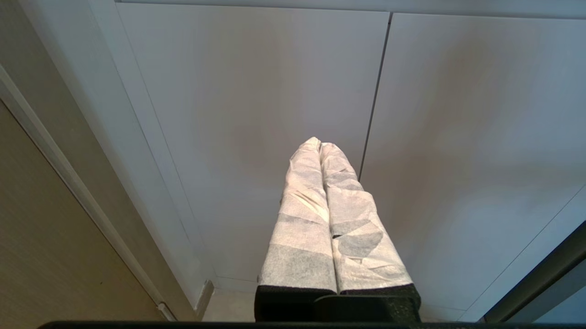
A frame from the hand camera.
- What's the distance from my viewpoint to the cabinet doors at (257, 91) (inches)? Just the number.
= 22.7
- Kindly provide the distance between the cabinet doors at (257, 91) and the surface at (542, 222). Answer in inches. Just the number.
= 29.3
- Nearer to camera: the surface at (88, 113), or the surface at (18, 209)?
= surface at (18, 209)
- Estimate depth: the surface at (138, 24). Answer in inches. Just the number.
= 20.1
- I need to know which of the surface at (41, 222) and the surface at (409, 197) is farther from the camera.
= surface at (409, 197)
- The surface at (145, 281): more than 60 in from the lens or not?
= No
